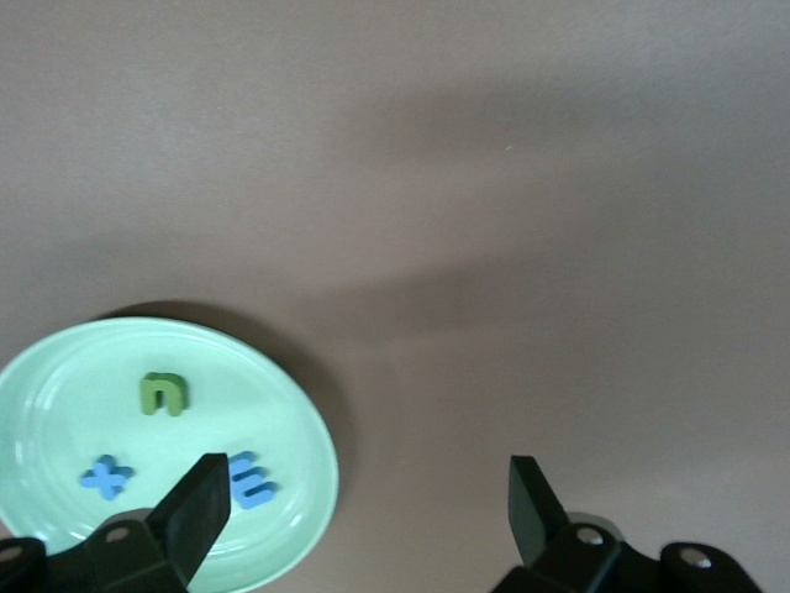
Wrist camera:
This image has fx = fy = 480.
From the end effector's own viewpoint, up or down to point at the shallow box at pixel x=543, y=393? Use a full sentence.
This photo doesn't show any shallow box.

